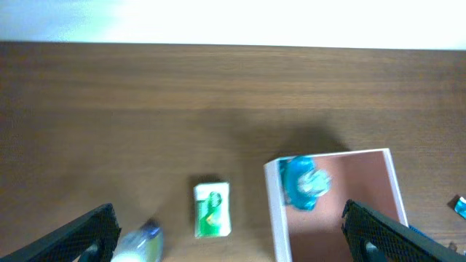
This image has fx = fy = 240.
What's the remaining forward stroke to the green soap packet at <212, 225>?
Still 0.224 m.
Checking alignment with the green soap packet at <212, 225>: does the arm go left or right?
Left, judging by the image.
